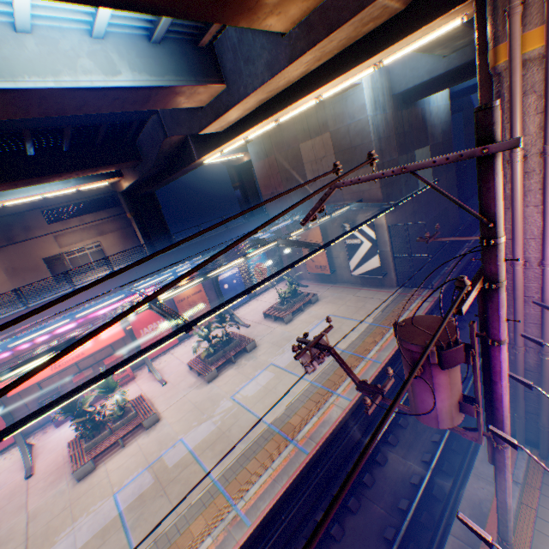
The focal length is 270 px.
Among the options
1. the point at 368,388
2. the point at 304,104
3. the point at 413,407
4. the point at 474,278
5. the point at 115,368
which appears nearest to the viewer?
the point at 474,278

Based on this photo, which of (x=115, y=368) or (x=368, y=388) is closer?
(x=368, y=388)

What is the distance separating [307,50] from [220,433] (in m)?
15.0

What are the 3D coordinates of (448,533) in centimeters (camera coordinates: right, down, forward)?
(511, 760, 807)

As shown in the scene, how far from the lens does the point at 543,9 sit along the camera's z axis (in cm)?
510

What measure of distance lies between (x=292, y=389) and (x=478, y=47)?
554 inches

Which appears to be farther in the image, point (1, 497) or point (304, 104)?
point (1, 497)

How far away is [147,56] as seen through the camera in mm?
8930

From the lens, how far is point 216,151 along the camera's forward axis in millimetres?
15672

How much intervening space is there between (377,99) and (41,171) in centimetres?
2089

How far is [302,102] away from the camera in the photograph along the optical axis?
10742 millimetres

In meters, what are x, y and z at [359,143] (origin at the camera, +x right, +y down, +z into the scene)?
(5.70, -8.73, 18.33)

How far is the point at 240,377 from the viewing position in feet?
52.7

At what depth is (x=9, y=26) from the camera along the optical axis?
6.84 m

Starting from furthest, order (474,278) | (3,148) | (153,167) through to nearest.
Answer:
(153,167) > (3,148) > (474,278)

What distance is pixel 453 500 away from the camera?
8.78m

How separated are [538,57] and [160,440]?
18.2 m

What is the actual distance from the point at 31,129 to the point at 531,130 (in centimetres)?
1886

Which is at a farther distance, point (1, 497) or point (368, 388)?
point (1, 497)

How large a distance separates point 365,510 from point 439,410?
26.0 ft

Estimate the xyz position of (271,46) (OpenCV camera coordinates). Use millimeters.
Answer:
(-95, -7234, 8719)

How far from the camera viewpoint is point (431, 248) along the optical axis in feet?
82.0

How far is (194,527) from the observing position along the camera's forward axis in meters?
9.28
